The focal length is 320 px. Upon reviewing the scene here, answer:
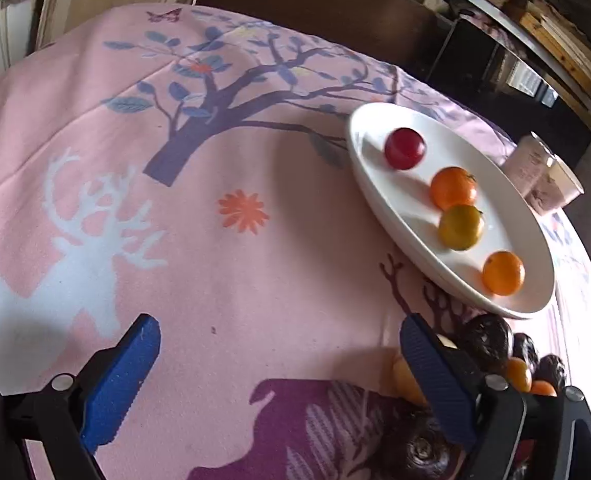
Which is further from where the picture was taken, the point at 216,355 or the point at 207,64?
the point at 207,64

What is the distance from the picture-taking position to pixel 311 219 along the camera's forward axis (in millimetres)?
208

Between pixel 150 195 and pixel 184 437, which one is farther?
pixel 150 195

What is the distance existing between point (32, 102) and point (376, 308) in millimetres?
306

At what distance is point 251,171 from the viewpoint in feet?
0.707

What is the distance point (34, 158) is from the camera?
149mm

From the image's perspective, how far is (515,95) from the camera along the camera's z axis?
0.916m

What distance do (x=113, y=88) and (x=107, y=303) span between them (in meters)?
0.198

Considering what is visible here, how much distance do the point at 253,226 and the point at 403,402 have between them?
136mm

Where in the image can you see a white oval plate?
[376, 183]

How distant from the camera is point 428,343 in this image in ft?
0.301

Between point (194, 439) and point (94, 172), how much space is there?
0.540 feet

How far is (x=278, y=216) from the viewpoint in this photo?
20.0cm

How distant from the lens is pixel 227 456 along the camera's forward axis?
111 mm

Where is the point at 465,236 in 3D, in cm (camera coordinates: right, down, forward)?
(12.6, -0.2, 21.0)

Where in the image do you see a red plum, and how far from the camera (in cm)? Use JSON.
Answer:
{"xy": [404, 148], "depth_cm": 25.7}

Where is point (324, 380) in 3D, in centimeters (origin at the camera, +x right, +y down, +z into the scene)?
(1.5, 7.1, 14.8)

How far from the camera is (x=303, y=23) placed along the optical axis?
886 mm
